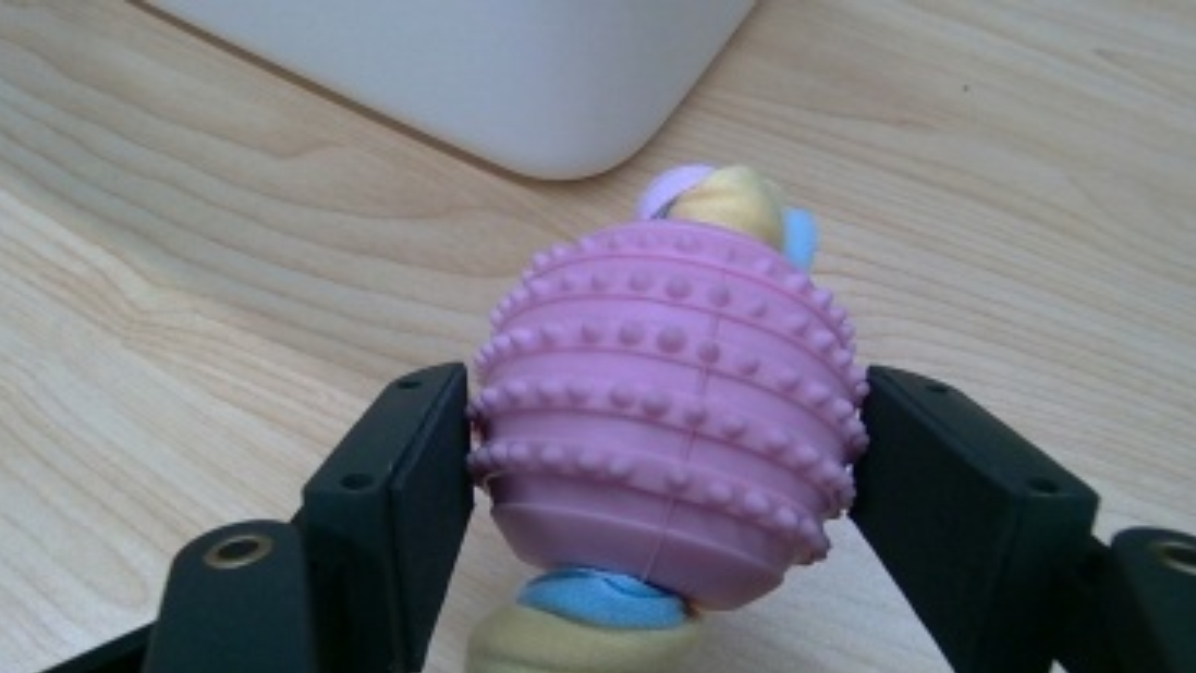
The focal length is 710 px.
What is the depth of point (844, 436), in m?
0.08
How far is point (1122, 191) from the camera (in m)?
0.21
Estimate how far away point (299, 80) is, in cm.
23.1
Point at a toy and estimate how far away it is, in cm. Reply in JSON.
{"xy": [668, 423], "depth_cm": 7.0}
